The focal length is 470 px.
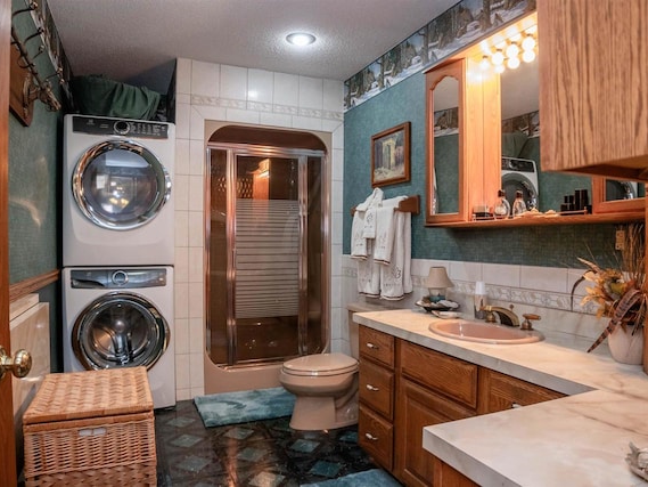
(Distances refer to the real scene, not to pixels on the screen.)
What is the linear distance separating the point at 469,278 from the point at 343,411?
3.97 ft

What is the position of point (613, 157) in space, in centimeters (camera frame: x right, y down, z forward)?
(29, -9, 47)

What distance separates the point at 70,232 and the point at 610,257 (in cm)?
303

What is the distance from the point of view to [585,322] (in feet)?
6.33

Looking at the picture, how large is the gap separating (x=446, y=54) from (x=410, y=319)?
60.6 inches

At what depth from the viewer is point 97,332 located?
3.25m

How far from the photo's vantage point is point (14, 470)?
105 centimetres

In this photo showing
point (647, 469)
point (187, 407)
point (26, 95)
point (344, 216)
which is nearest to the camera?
point (647, 469)

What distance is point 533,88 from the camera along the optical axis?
2174 mm

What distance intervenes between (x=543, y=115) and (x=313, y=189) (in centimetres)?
349

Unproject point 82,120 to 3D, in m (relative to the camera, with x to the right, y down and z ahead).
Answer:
(-1.57, -0.80, 3.14)

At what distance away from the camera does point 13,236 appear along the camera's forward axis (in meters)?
1.99

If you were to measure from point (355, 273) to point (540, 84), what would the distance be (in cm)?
320

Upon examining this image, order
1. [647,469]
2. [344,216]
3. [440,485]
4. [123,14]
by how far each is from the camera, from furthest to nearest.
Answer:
[344,216] > [123,14] > [440,485] > [647,469]

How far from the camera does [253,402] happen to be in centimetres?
344

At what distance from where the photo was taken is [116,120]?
3218 mm

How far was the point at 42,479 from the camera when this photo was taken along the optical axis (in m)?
1.66

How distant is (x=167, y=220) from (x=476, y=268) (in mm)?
2062

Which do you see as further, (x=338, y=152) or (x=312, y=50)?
(x=338, y=152)

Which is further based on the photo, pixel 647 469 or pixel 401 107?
pixel 401 107

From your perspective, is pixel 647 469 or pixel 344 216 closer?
pixel 647 469

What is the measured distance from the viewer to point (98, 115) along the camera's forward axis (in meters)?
3.51

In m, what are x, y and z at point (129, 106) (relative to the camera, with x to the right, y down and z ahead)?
(-1.42, -1.00, 3.52)
